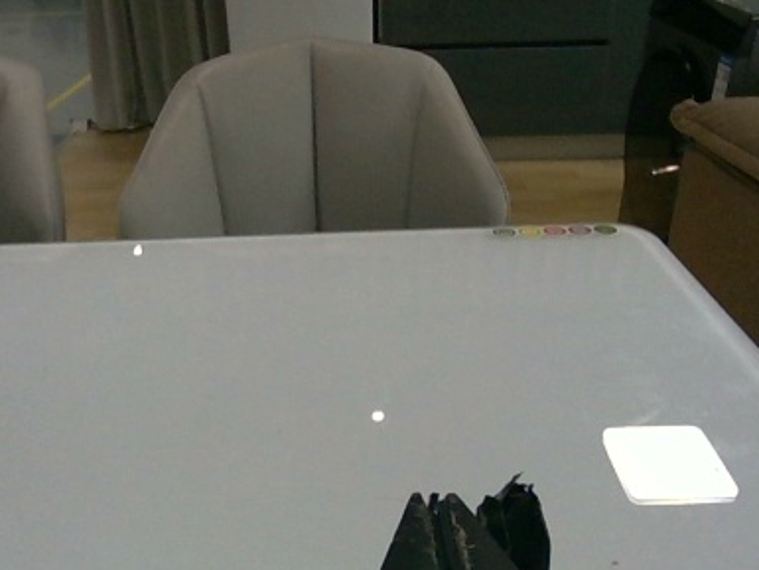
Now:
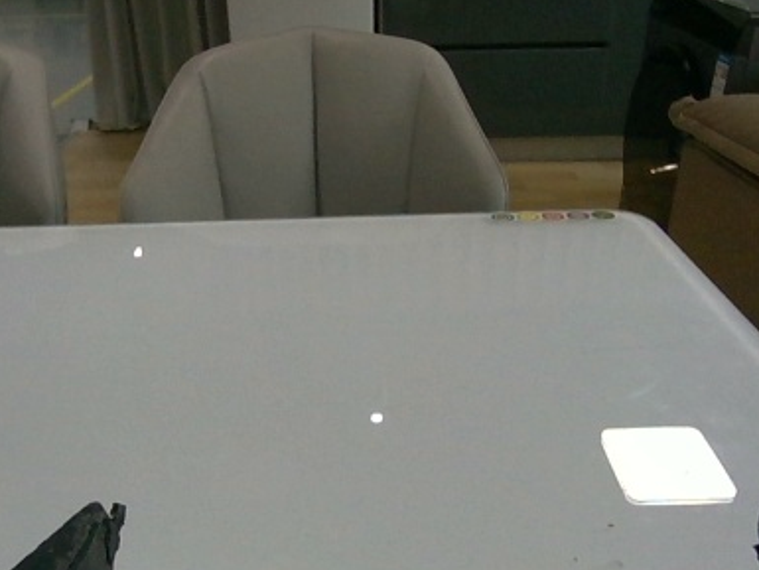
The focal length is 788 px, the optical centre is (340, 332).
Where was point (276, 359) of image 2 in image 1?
[276, 385]
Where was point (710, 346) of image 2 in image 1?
[713, 369]
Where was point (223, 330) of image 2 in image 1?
[223, 353]
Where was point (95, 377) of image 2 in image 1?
[94, 404]
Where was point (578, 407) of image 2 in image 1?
[580, 435]
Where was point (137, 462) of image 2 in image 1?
[136, 495]
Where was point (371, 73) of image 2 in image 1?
[371, 85]
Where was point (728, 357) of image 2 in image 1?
[731, 382]
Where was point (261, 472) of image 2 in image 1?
[261, 506]
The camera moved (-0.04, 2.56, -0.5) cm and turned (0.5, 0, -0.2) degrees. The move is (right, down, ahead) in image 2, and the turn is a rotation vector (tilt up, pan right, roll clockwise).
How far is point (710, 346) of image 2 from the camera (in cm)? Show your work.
In image 1: (713, 369)
Lens distortion: small
Without the rotation = (713, 369) rotated by (-0.5, 0, 0.2) degrees = (713, 377)
Shift in y = 377 − 346 = 31 px
Pixels from centre = 377 − 332 = 45 px
Depth = (focal length × move down − pixels from centre × move ahead) / shift = (788 × 2.56 − 45 × (-0.5)) / 31 = (2017.28 − (-22.5)) / 31 = 2039.78 / 31 = 65.8 cm
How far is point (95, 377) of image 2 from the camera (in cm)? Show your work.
In image 1: (94, 404)
Lens distortion: small
Without the rotation = (94, 404) rotated by (-0.5, 0, 0.2) degrees = (94, 410)
Shift in y = 410 − 377 = 33 px
Pixels from centre = 410 − 332 = 78 px
Depth = (focal length × move down − pixels from centre × move ahead) / shift = (788 × 2.56 − 78 × (-0.5)) / 33 = (2017.28 − (-39)) / 33 = 2056.28 / 33 = 62.3 cm
